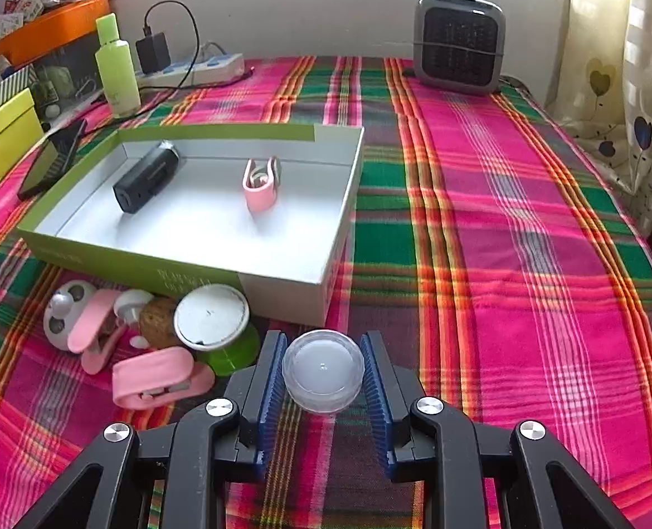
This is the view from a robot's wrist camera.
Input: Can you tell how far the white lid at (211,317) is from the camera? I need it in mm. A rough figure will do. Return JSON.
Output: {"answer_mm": 139}
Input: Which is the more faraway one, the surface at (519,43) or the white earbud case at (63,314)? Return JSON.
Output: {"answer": "surface at (519,43)"}
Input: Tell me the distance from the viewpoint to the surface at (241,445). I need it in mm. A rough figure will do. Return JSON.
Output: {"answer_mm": 71}
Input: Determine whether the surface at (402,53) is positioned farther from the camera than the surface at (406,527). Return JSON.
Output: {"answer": true}
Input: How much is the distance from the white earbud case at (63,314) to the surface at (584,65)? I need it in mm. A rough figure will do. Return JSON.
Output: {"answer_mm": 785}
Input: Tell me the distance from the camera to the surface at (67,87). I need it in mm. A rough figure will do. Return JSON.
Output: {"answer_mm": 459}
